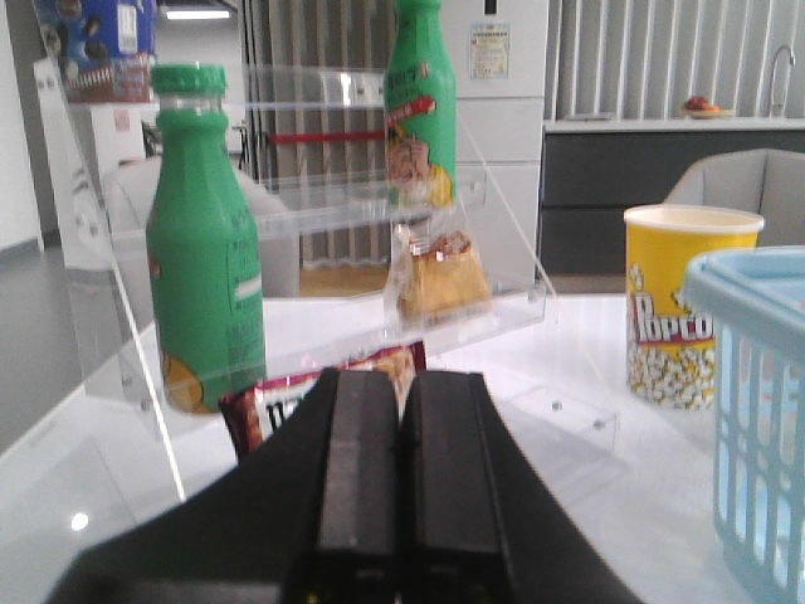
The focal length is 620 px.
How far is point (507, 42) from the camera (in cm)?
317.9
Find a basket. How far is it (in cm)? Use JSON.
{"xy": [750, 290], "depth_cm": 32.6}
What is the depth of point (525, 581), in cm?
6.6
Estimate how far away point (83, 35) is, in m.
0.43
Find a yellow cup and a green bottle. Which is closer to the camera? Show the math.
Yellow cup: pixel (672, 339), depth ≈ 57.4 cm
Green bottle: pixel (203, 239), depth ≈ 35.8 cm
Depths: 35.8 < 57.4
Closer: green bottle
